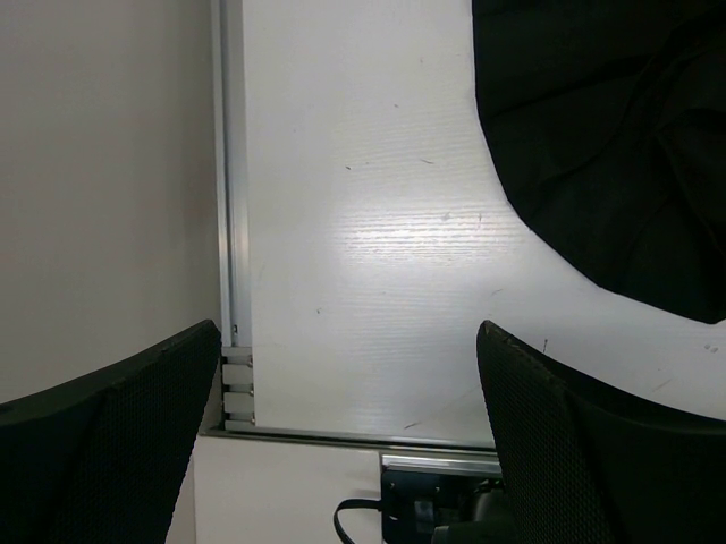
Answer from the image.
Give me the depth of the point at 450,87. Measure in centimeters. Answer in JSON.
Answer:
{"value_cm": 38.5}
From this vantage point, how far off is the point at 518,466? Measure in centimeters. Answer in JSON.
Answer:
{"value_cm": 10.5}
How far does the point at 666,150 lie from the point of view of this shot? Measure in centimeters. Answer in JSON.
Answer:
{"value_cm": 29.7}
Could you check which is nearer to the camera, the point at 423,390 or the point at 83,371? Answer in JSON.
Answer:
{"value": "point at 83,371"}
What's the depth of the point at 433,298 in this frame? Measure in centimeters. Answer in JSON.
Answer:
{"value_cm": 39.0}
